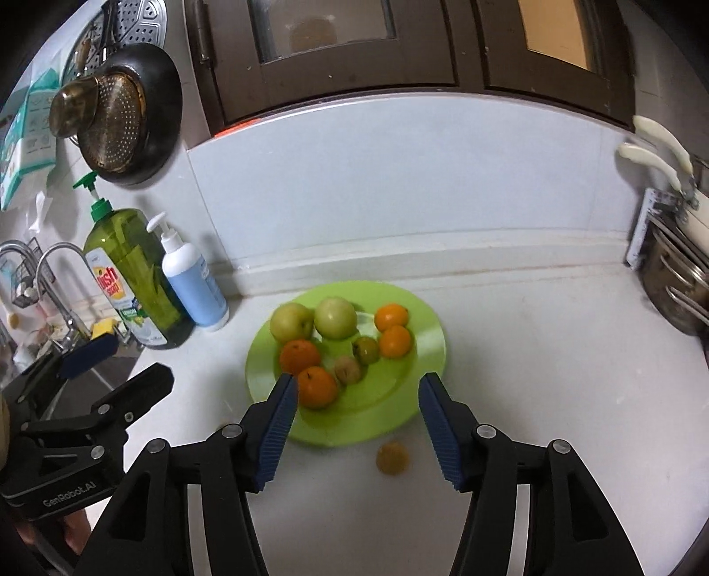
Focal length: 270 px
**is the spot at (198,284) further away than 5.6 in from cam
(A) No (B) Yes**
B

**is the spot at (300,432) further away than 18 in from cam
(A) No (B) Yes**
A

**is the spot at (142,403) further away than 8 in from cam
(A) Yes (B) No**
B

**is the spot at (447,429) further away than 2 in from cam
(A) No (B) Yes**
B

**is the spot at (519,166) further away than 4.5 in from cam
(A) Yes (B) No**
A

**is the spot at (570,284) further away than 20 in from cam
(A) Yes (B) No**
B

